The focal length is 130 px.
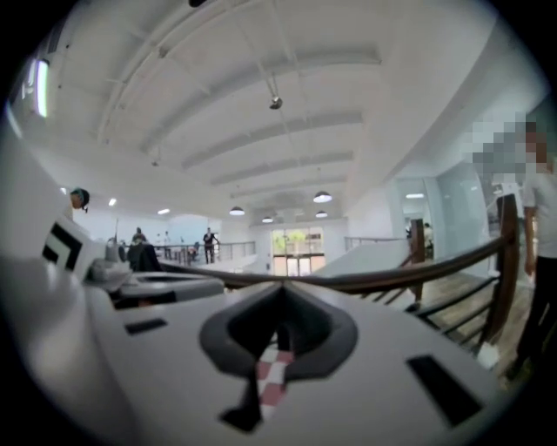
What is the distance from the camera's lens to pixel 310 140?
131.58 inches

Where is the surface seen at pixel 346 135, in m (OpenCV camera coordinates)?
(1.795, -2.341, 3.025)

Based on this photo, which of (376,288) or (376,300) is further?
(376,300)

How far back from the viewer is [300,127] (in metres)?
2.77

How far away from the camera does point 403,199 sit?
2.42 m

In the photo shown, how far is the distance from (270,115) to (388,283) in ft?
11.16

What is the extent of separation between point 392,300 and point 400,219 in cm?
184.9

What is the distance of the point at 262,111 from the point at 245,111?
361 millimetres

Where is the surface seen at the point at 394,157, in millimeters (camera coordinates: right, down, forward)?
(1845, -1033, 1623)

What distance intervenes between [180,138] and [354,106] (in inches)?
171.57

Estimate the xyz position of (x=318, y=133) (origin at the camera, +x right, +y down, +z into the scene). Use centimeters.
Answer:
(96.9, -230.2, 304.7)

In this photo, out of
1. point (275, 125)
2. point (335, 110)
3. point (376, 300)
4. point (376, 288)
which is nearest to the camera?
point (376, 288)

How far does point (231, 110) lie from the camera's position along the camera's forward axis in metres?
2.21

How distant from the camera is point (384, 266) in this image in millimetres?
1621

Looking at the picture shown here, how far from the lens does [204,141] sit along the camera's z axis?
3038 millimetres

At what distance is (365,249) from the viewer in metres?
1.78

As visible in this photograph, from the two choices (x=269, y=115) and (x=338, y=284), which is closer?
(x=338, y=284)

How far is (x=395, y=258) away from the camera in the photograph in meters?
1.59

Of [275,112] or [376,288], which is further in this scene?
[275,112]

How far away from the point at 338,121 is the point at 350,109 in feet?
1.32

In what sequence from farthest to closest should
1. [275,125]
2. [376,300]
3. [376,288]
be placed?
[275,125]
[376,300]
[376,288]

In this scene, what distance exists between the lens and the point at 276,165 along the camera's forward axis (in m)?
4.55

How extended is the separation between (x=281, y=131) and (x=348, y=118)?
165.4cm
